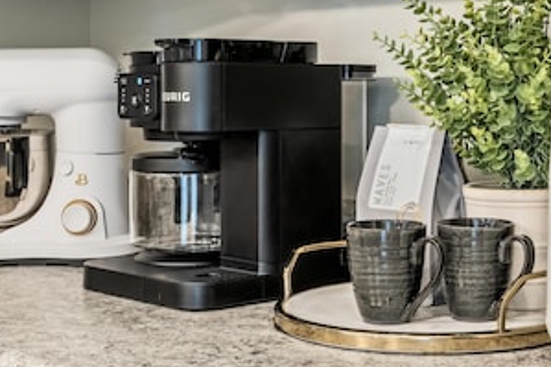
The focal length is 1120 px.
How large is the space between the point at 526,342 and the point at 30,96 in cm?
98

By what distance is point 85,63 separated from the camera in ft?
6.05

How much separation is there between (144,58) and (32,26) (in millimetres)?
849

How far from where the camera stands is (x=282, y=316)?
50.6 inches

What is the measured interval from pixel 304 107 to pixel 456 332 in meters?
0.43

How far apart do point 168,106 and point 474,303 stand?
1.55ft

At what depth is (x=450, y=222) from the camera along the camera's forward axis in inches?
48.1

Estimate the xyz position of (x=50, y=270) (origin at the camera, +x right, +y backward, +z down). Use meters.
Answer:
(-0.35, -1.81, 0.13)

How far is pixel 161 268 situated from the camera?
1533 mm

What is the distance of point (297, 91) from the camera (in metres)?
1.47

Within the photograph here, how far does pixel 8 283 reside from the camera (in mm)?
1682

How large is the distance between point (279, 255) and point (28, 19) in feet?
3.43

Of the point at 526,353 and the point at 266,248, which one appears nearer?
the point at 526,353

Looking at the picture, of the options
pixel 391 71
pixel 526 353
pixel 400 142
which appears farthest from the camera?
pixel 391 71

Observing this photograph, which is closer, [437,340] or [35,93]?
[437,340]

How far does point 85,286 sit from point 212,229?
19cm

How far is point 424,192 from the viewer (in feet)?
4.47

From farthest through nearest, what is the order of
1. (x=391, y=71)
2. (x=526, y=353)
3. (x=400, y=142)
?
(x=391, y=71) → (x=400, y=142) → (x=526, y=353)

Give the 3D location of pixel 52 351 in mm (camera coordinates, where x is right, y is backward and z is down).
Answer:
(-230, -1210, 174)

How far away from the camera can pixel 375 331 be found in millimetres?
1176

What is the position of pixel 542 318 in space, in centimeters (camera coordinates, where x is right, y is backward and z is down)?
(30, -123, 15)

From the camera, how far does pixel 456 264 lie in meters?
1.20

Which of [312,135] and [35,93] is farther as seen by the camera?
[35,93]
